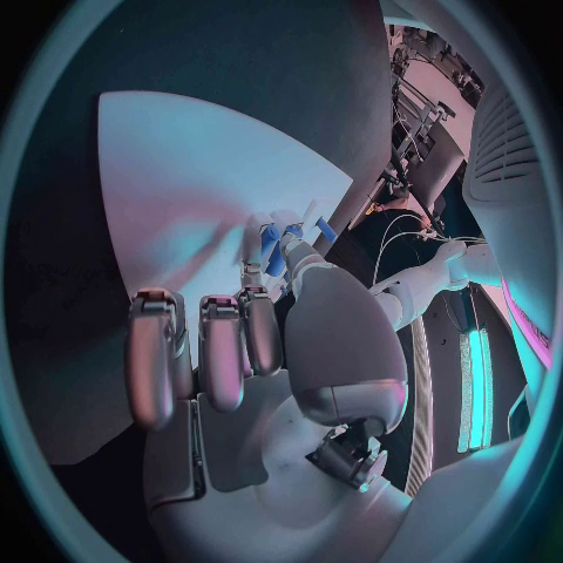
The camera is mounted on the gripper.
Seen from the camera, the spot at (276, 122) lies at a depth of 87 mm.
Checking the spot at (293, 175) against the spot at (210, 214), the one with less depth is the spot at (210, 214).
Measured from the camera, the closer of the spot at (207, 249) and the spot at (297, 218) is the spot at (207, 249).
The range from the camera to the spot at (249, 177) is 105 mm.
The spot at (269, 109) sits 76 mm from the camera.
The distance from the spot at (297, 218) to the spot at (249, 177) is 87 mm.
